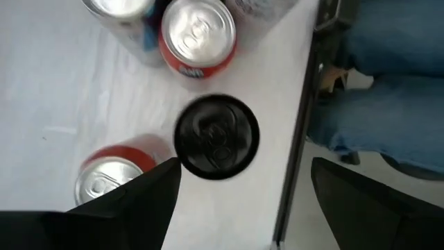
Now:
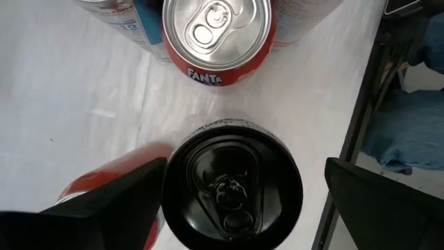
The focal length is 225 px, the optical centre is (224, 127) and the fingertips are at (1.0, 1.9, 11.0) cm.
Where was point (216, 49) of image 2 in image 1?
[199, 52]
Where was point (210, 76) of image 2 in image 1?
[196, 71]
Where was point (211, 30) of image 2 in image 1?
[195, 39]
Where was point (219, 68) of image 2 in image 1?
[201, 65]
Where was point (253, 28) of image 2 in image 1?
[223, 39]
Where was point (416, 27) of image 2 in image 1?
[332, 38]
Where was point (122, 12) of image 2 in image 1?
[131, 27]
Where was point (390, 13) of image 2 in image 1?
[317, 28]
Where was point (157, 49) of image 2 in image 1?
[146, 56]
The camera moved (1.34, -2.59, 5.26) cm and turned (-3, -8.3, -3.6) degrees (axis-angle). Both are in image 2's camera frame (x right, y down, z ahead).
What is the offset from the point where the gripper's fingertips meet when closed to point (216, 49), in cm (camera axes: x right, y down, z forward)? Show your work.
Match in image 1: (199, 52)
Lens distortion: small
With the camera's turn undone = (199, 52) rotated by (3, 8.3, 3.6) degrees = (237, 39)
Parallax in x = 237 - 216 = 21 px
Pixels from centre = 237 - 224 = 13 px
Depth = (focal length × move right - pixels from centre × move ahead) / parallax = (225 × 1.34 - 13 × 5.26) / 21 = (301.5 - 68.38) / 21 = 233.12 / 21 = 11.1 cm
Right of the camera = (x - centre x) × depth / focal length = (216 - 224) × 11.1 / 225 = -0.4 cm
Down from the camera = (y - centre y) × depth / focal length = (49 - 127) × 11.1 / 225 = -3.8 cm
From the fingertips = (right, down, depth) - fingertips = (-0.4, -3.8, 11.1) - (1.0, 1.9, 11.0) = (-1.4, -5.7, 0.1) cm
Between the fingers? no
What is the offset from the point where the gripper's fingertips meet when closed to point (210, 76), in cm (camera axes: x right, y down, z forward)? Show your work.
Match in image 1: (196, 71)
Lens distortion: small
With the camera's turn undone = (196, 71) rotated by (3, 8.3, 3.6) degrees = (233, 58)
Parallax in x = 233 - 210 = 23 px
Pixels from centre = 233 - 224 = 9 px
Depth = (focal length × move right - pixels from centre × move ahead) / parallax = (225 × 1.34 - 9 × 5.26) / 23 = (301.5 - 47.34) / 23 = 254.16 / 23 = 11.1 cm
Right of the camera = (x - centre x) × depth / focal length = (210 - 224) × 11.1 / 225 = -0.7 cm
Down from the camera = (y - centre y) × depth / focal length = (76 - 127) × 11.1 / 225 = -2.5 cm
From the fingertips = (right, down, depth) - fingertips = (-0.7, -2.5, 11.1) - (1.0, 1.9, 11.0) = (-1.7, -4.4, 0.1) cm
Between the fingers? no
